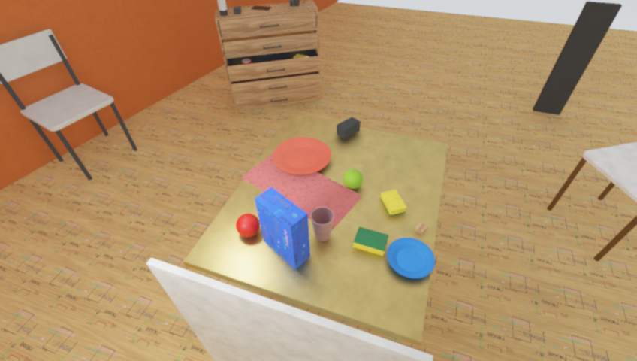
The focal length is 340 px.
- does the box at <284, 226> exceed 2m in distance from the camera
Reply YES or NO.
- NO
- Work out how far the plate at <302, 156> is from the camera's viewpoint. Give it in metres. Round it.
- 1.4m
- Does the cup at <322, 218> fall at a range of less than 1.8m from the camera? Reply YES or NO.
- YES
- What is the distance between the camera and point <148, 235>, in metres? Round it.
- 2.1m
